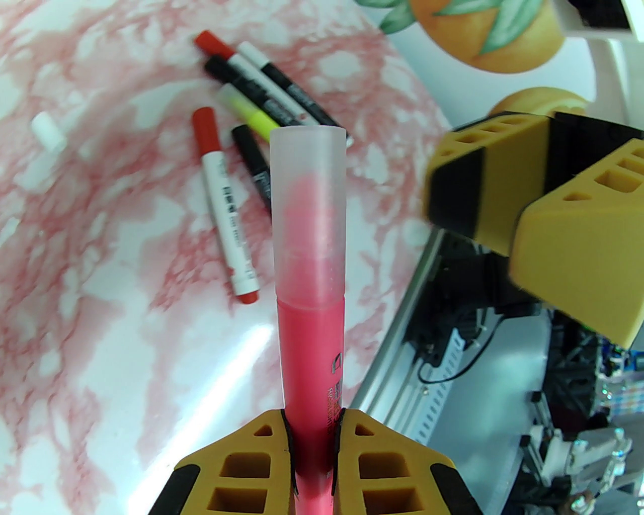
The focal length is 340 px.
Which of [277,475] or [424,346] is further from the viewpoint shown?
[424,346]

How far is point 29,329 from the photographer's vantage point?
5.45 inches

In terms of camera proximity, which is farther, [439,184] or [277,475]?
[439,184]

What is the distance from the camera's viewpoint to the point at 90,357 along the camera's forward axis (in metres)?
0.161

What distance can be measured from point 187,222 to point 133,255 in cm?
4.5

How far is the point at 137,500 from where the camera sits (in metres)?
0.152

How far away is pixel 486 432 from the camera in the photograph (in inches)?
16.99

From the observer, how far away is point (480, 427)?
41.8 centimetres

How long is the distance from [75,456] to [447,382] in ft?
1.275

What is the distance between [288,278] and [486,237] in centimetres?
6.8

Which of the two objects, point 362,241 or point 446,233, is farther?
point 446,233

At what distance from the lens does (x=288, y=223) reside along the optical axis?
64 mm

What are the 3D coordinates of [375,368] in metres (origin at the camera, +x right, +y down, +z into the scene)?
(0.059, 0.102, 0.302)

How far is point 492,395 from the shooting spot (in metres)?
0.451

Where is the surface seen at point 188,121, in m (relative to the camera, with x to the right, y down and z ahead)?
(-0.092, -0.102, 0.225)

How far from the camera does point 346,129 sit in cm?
33.3

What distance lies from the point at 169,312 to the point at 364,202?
0.688 ft

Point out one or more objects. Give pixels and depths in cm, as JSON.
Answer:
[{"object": "yellow highlighter", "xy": [251, 115], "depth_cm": 24.9}, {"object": "red-capped white pen", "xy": [226, 201], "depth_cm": 22.0}, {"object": "loose white cap", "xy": [47, 132], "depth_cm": 14.7}, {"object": "pink pen", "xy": [311, 347], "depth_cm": 7.0}]
